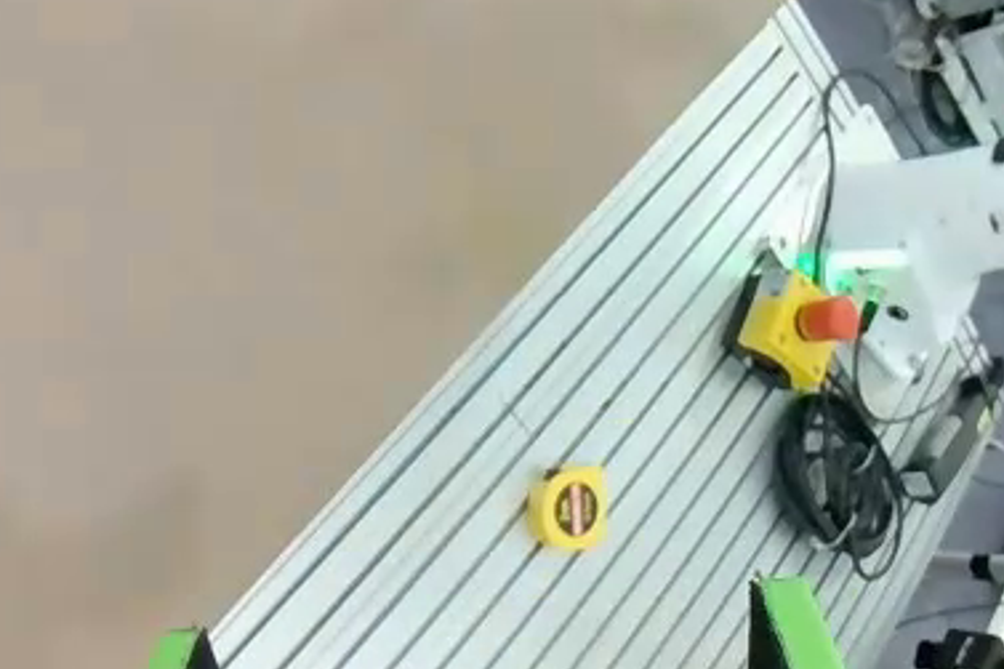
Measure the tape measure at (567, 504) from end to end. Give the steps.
Real size ≈ 6.0 cm
Edge pixels: (567, 467), (567, 550)
Size in pixels = 550 − 467 = 83 px
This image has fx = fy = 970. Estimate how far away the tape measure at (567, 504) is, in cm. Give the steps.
Distance = focal length × real size / size in pixels = 970 × 6.0 / 83 = 70.1 cm
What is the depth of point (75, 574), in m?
0.399
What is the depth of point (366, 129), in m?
0.489
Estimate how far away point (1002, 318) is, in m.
2.503
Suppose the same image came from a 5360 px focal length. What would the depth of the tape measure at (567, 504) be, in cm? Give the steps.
Distance = focal length × real size / size in pixels = 5360 × 6.0 / 83 = 387.5 cm
